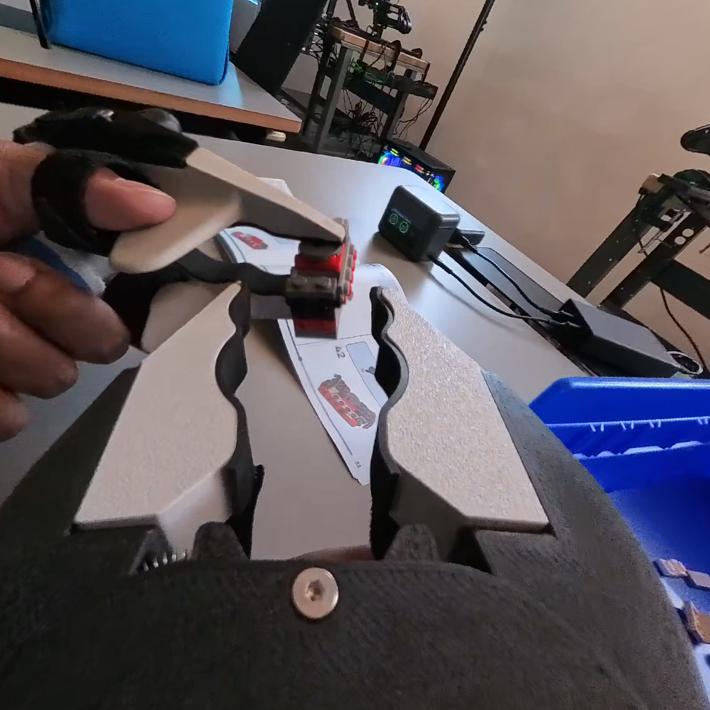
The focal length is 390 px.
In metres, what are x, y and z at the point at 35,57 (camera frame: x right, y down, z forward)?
(-0.647, -0.603, 0.679)

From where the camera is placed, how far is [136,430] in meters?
0.074

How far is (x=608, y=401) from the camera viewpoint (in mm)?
188

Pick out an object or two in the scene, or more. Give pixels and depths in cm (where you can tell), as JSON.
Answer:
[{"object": "build", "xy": [321, 282], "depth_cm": 13.0}, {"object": "grey table", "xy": [430, 312]}, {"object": "instruction sheet", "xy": [334, 393], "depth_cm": 25.7}, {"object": "blue bin", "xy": [682, 464], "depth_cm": 30.3}, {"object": "black charger box", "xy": [417, 221], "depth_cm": 42.5}]

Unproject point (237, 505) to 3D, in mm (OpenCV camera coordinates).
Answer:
(-23, 29, 77)

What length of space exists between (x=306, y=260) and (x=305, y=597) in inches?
4.24

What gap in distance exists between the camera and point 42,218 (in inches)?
4.62

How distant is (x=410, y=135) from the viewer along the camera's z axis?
307.3 centimetres

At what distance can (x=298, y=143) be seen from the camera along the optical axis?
3379mm

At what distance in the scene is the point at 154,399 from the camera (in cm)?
8.1

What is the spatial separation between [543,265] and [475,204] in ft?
2.224

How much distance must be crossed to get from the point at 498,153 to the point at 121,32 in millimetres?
2530

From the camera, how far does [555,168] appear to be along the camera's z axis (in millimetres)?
2488

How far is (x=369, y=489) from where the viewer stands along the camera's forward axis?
8.64 inches
